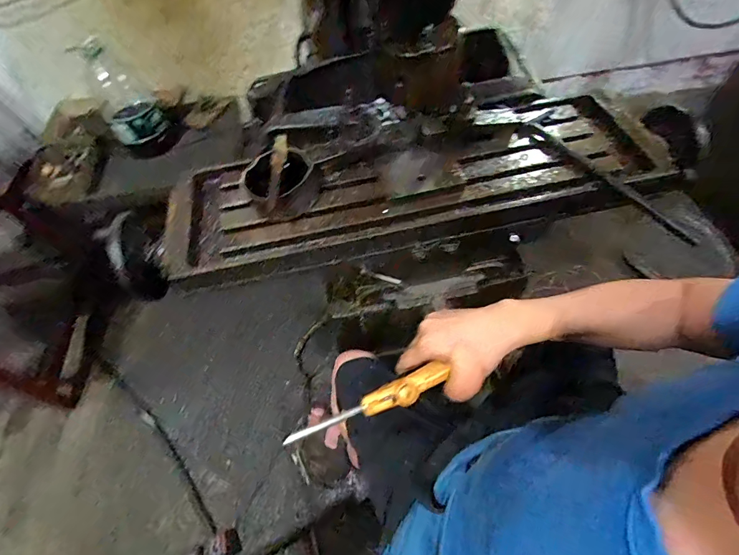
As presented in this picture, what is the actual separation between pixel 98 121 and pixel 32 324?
0.865 meters

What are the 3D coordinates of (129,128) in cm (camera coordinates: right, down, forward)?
(-79.3, -49.0, 128.7)

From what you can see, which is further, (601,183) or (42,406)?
(42,406)

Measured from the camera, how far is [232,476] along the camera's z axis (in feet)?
4.089

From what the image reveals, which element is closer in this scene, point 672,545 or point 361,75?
point 672,545

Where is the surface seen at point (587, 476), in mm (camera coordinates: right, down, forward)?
(141, 128, 252)

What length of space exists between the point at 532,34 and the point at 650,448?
7.237 ft

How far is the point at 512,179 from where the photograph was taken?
63.4cm

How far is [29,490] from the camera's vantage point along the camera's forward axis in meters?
1.270

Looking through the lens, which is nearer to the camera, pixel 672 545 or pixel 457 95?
pixel 672 545

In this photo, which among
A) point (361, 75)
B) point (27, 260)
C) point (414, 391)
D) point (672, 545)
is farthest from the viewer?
point (27, 260)

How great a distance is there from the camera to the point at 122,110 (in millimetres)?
1288

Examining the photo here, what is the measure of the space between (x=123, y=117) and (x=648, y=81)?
2.577 metres

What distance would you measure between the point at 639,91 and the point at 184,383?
271.9 centimetres

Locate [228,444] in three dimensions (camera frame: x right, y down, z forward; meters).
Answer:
(-0.464, 0.550, 1.287)

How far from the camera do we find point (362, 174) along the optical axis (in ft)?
2.194

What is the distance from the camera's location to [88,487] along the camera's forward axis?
126.8 cm

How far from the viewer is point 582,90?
1943mm

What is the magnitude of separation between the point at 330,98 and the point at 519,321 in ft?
2.370

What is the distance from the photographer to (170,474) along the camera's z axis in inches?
48.74

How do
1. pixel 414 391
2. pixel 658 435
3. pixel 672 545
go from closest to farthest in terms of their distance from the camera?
1. pixel 672 545
2. pixel 658 435
3. pixel 414 391

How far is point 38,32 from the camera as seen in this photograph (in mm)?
1450

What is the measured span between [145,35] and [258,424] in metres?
1.561
